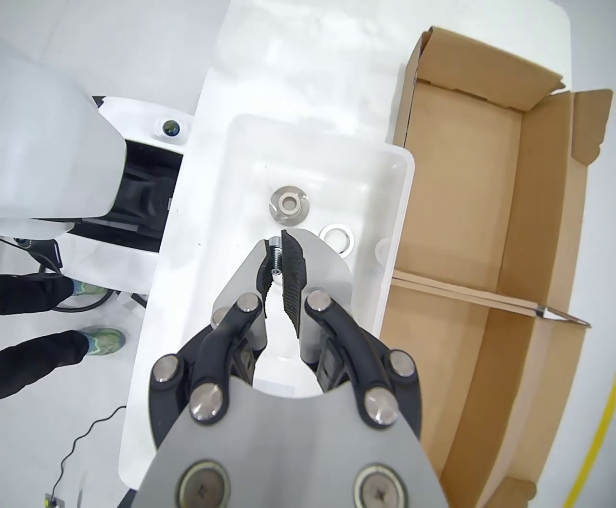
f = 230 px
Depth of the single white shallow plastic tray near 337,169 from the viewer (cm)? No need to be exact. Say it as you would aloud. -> thirty-two centimetres
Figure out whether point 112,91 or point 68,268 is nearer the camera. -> point 68,268
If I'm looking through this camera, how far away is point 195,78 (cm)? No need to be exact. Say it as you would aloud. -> one hundred two centimetres
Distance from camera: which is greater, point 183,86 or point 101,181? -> point 183,86
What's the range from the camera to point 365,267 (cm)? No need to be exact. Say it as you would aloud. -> thirty-one centimetres
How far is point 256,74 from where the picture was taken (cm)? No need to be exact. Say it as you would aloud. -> thirty-three centimetres
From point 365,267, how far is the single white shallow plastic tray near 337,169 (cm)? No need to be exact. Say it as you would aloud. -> fourteen centimetres
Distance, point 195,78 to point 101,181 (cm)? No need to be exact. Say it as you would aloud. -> ninety-eight centimetres
